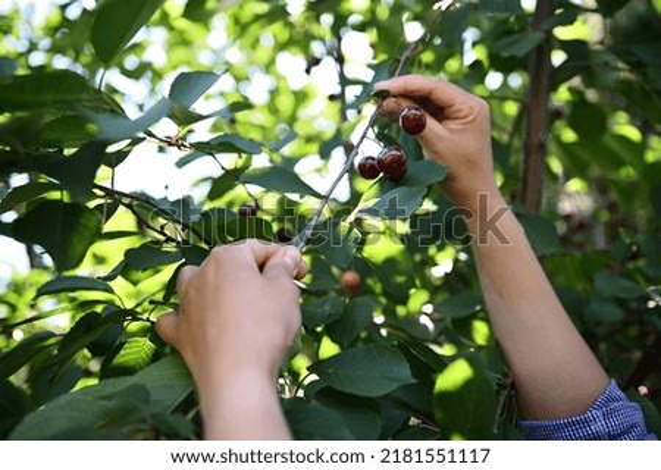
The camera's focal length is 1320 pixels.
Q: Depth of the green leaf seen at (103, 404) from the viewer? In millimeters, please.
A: It's 910 millimeters away.
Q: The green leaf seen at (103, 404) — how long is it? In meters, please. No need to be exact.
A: My estimate is 0.13 meters.
